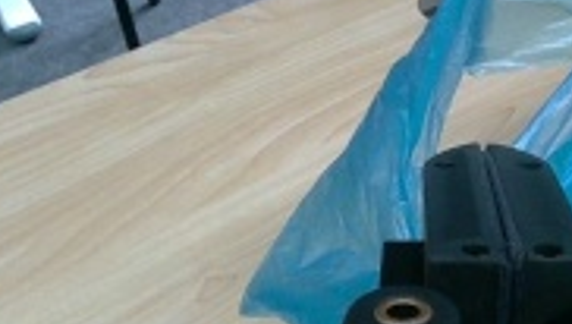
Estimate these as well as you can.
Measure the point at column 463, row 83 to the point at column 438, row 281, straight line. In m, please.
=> 0.354
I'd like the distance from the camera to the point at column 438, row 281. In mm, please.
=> 77
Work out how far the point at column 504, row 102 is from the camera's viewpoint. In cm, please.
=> 39.9
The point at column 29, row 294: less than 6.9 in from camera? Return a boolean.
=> false
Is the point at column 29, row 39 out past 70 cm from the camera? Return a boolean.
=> true
